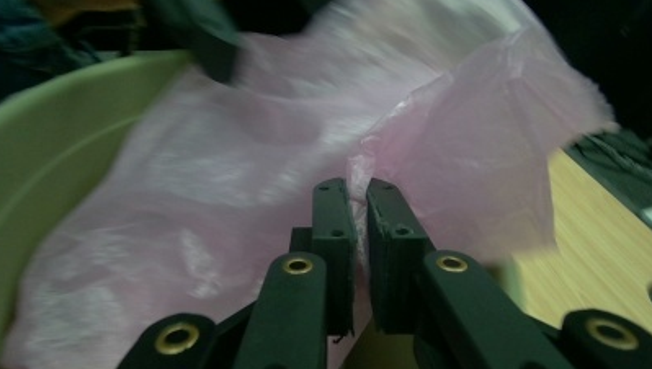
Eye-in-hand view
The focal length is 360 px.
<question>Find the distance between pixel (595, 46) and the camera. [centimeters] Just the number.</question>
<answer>141.2</answer>
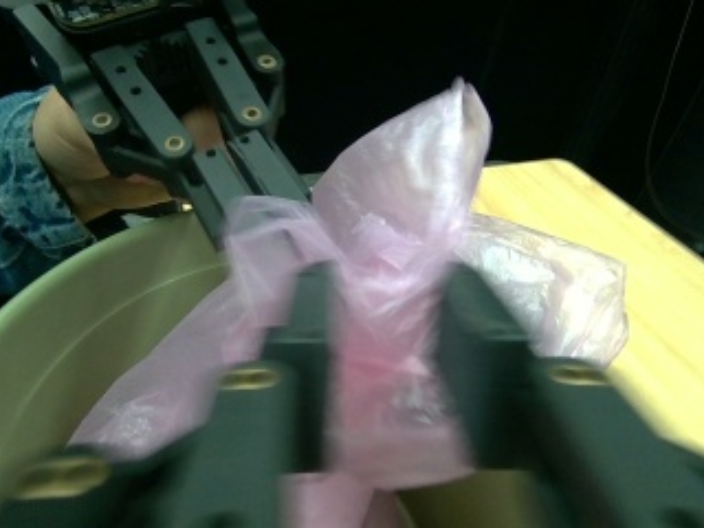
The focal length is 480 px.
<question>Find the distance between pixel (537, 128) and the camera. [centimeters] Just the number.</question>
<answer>165.8</answer>
